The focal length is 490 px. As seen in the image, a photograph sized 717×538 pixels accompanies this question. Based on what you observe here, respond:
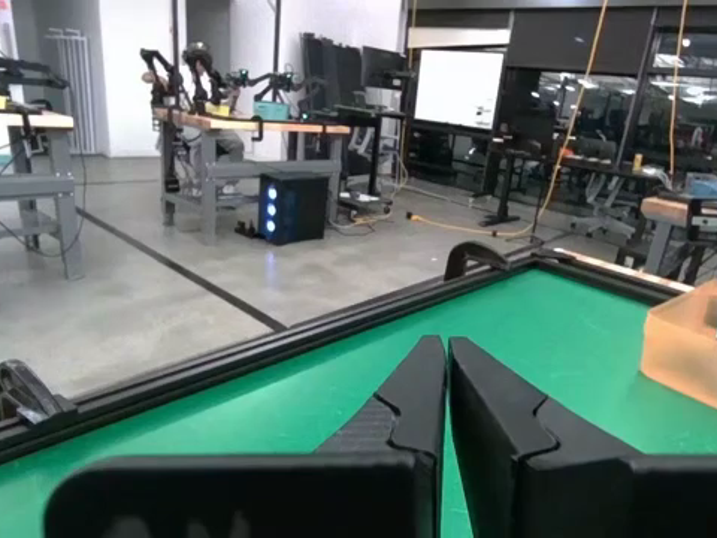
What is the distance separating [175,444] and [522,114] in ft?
14.70

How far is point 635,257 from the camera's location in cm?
246.4

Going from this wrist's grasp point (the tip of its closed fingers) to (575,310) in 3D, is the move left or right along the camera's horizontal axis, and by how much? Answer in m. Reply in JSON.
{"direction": "right", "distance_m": 0.280}

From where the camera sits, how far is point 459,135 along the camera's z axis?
5.51 m

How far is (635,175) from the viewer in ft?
12.42

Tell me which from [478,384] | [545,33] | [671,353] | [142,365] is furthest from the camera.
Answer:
[545,33]

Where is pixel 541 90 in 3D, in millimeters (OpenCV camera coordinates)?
(1816, -1770, 4655)

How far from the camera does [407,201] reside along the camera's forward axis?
5194 millimetres

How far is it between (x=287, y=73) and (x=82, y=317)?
2.14 m

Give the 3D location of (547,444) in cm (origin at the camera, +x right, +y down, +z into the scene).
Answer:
(2.4, 2.2, 5.8)

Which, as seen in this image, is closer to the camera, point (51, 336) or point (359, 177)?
point (51, 336)

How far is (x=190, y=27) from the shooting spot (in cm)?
481.8

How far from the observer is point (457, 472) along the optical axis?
1.115 feet

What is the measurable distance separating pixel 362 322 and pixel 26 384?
299 mm

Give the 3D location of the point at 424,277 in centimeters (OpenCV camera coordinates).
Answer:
(44.2, 5.3, 315.3)

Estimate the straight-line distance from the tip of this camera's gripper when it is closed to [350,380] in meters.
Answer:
0.34

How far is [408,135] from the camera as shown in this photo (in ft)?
19.50

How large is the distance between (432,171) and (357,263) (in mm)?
3005

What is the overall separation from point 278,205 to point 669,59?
11.772 feet

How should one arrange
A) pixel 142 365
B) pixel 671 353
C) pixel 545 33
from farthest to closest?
pixel 545 33 → pixel 142 365 → pixel 671 353

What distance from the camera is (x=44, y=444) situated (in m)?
0.34

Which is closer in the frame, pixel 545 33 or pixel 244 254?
pixel 244 254

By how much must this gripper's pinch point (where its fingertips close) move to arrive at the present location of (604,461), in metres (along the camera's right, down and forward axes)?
(0.001, -0.004, -0.069)

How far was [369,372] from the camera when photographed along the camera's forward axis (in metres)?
0.46

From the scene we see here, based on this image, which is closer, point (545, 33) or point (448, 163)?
point (545, 33)

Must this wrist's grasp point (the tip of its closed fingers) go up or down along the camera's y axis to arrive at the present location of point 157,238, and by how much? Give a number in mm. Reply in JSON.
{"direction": "up", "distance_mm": 231}

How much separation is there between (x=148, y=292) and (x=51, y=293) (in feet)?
1.43
